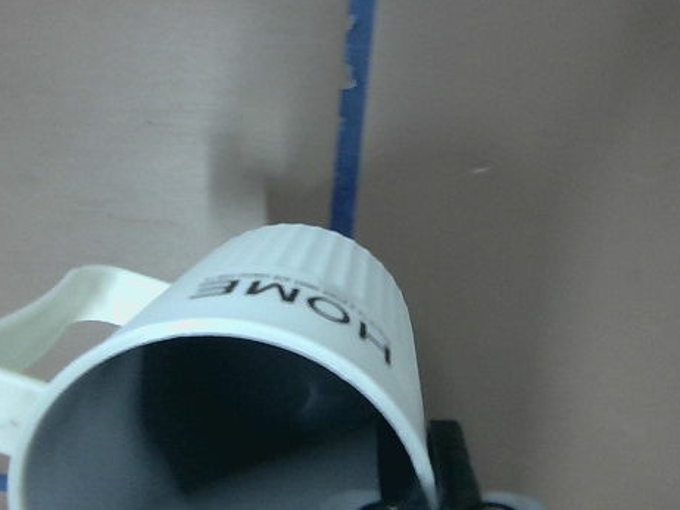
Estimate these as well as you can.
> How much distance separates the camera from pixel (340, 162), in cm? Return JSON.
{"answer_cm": 26.2}
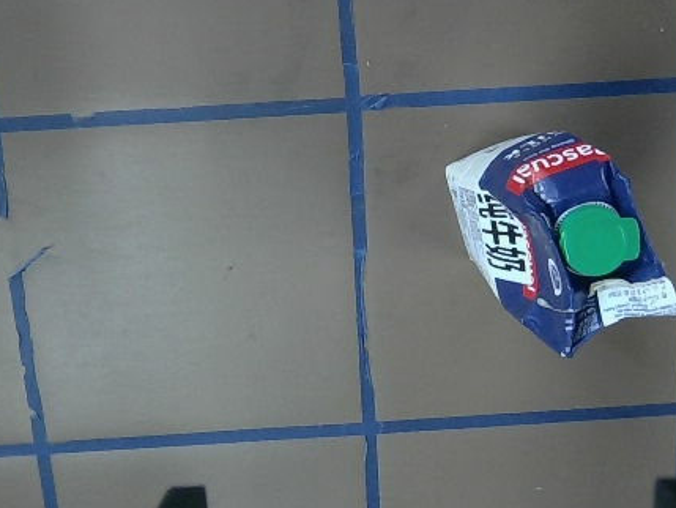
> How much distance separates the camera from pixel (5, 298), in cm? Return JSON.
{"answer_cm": 53.2}
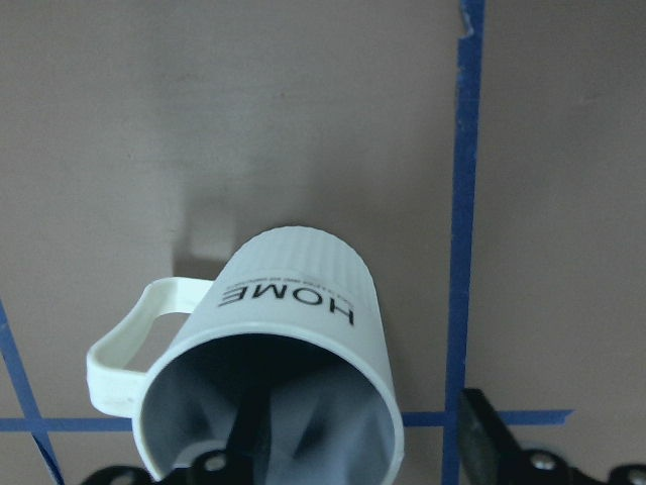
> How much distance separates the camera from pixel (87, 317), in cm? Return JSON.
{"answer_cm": 24.6}
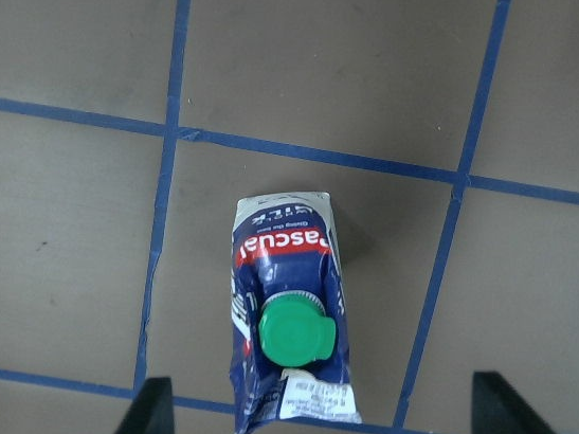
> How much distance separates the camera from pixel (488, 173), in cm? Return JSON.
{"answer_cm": 39.8}
